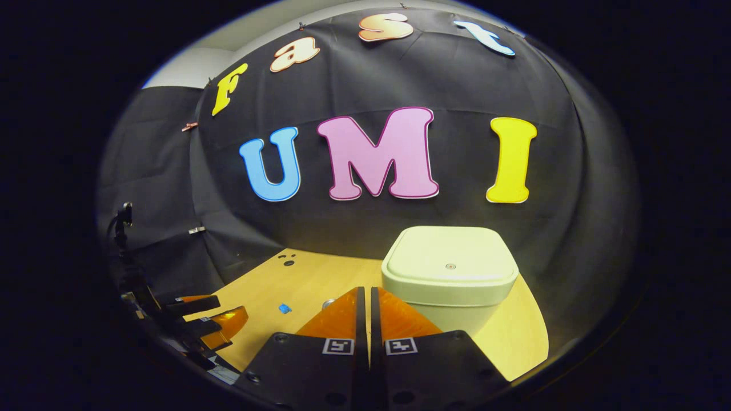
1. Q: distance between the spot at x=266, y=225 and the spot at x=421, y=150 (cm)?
Roughly 76.4cm in a straight line.
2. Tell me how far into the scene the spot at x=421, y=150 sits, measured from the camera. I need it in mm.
The spot at x=421, y=150 sits about 463mm away.
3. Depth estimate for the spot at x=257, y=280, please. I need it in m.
Around 0.639m.
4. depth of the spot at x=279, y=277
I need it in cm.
67.0cm.
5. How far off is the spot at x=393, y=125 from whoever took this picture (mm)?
Depth: 452mm.
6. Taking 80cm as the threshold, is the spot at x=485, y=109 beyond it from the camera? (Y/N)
N
